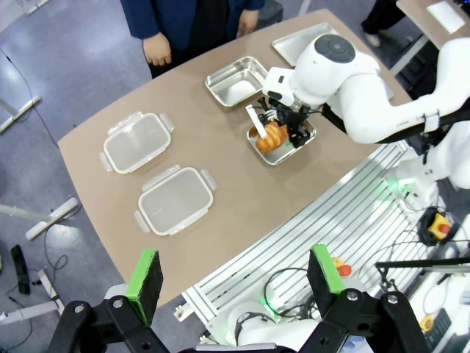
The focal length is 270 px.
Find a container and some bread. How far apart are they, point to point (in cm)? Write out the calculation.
Container: at (177, 198), depth ~ 71.3 cm
Bread: at (277, 135), depth ~ 66.1 cm
Offset across the image ~ 31.0 cm
Depth offset = 71.3 - 66.1 = 5.2 cm
Distance = sqrt(offset across the image**2 + depth offset**2) = sqrt(31.0**2 + 5.2**2) = 31.4 cm
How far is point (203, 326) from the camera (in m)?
1.39
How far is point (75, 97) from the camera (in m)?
1.70
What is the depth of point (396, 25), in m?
2.26
